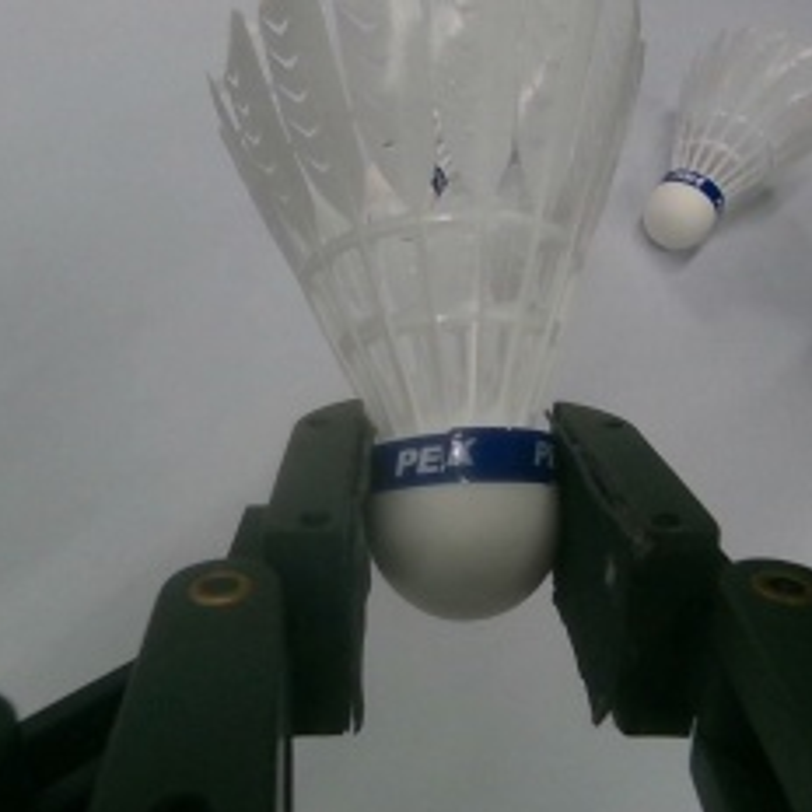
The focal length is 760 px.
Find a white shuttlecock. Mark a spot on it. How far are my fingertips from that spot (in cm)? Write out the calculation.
Where the fingertips would meet: pixel (454, 463), depth ~ 11.2 cm
White shuttlecock: pixel (757, 96), depth ~ 27.9 cm
Forward = object depth - fingertip depth = 27.9 - 11.2 = 16.7 cm
Right of the fingertips ~ 12.8 cm
Down from the fingertips ~ -12.6 cm
Distance = sqrt(forward**2 + right**2 + down**2) = sqrt(16.7**2 + 12.8**2 + (-12.6)**2) = 24.5 cm
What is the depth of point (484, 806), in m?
0.20
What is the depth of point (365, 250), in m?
0.08
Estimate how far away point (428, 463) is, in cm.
8.1
